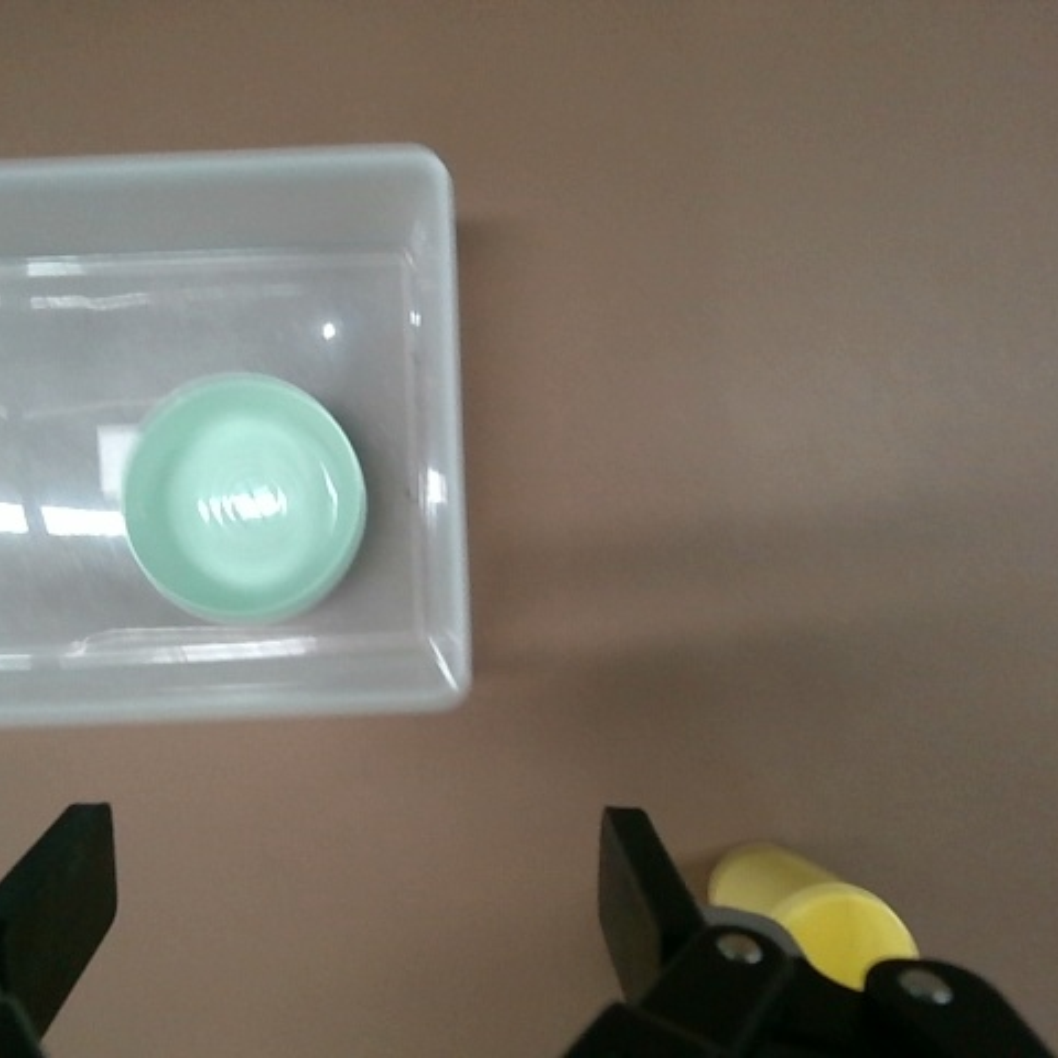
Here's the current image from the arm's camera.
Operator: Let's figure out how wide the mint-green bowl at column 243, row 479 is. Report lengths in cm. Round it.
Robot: 13 centimetres
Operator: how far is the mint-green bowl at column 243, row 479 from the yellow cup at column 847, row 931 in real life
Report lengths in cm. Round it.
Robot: 37 centimetres
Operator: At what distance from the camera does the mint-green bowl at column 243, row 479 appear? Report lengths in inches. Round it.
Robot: 18 inches
